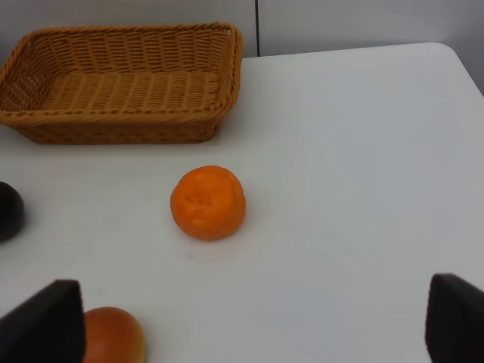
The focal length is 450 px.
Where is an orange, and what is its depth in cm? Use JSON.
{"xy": [207, 200], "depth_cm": 42.0}
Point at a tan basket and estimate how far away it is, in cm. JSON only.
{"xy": [107, 85], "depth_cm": 64.9}
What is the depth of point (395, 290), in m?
0.40
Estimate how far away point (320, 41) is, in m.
0.66
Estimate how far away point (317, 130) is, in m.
0.55
